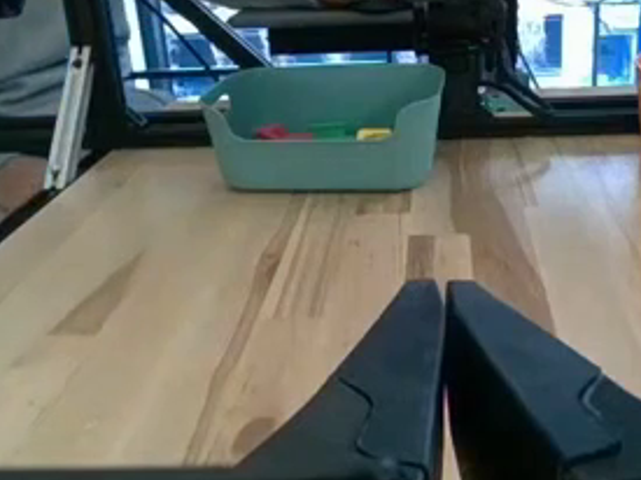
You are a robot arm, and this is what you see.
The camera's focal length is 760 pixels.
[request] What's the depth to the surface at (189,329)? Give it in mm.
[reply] 460
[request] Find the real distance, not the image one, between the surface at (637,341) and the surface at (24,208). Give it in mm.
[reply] 500
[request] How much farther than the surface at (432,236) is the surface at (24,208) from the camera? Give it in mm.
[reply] 115
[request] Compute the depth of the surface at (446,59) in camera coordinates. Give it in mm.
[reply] 720
